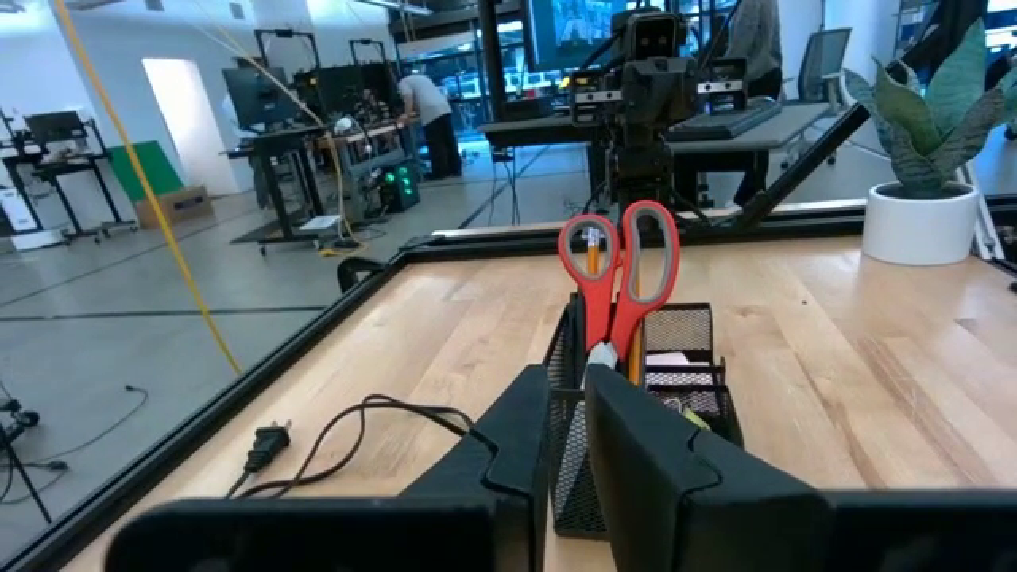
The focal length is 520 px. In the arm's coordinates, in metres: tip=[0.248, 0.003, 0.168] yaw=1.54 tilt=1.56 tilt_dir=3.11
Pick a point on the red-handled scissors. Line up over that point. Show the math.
Red-handled scissors: at (609, 324)
Where the gripper would land: below the picture
Gap right in the picture ≈ 0.040 m
Gap up in the picture ≈ 0.194 m
Picture right, in the arm's axes = (cos(yaw), sin(yaw)) = (cos(1.54), sin(1.54)) = (0.031, 1.000)
Picture up, in the arm's axes = (-sin(yaw), cos(yaw)) = (-1.000, 0.031)
Move = gap right * picture right + gap up * picture up = 0.040 * (0.031, 1.000) + 0.194 * (-1.000, 0.031) = (-0.193, 0.046) m
Target = tip + move = (0.248, 0.003) + (-0.193, 0.046) = (0.055, 0.049) m
Length of the move = sqrt((-0.193)^2 + 0.046^2) = 0.198 m
Lined up before the move (within 0.02 m)? 0.198 >= 0.02, so no
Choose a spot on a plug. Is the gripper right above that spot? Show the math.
Plug: at (270, 436)
Where the gripper would land: below the picture
Gap right in the picture ≈ -0.227 m
Gap up in the picture ≈ 0.249 m
Picture right, in the arm's axes = (cos(yaw), sin(yaw)) = (cos(1.54), sin(1.54)) = (0.031, 1.000)
Picture up, in the arm's axes = (-sin(yaw), cos(yaw)) = (-1.000, 0.031)
Move = gap right * picture right + gap up * picture up = -0.227 * (0.031, 1.000) + 0.249 * (-1.000, 0.031) = (-0.256, -0.219) m
Target = tip + move = (0.248, 0.003) + (-0.256, -0.219) = (-0.008, -0.216) m
Length of the move = sqrt((-0.256)^2 + (-0.219)^2) = 0.337 m
Lined up (within 0.02 m)? 0.337 >= 0.02, so no
